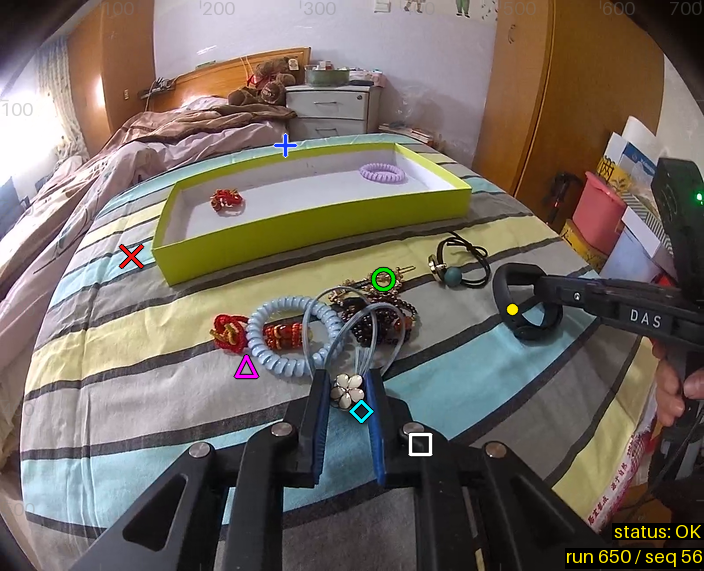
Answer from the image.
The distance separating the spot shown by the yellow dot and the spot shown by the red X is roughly 32.1 cm.
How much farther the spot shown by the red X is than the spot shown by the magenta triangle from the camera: 6.0 cm.
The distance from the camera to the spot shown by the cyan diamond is 12.2 cm.
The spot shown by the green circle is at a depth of 18.0 cm.
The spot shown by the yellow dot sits 14.7 cm from the camera.
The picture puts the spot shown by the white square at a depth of 6.8 cm.
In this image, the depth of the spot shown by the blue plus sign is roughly 37.7 cm.
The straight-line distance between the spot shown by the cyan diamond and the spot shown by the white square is 5.8 cm.
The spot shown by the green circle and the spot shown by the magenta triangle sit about 10.3 cm from each other.
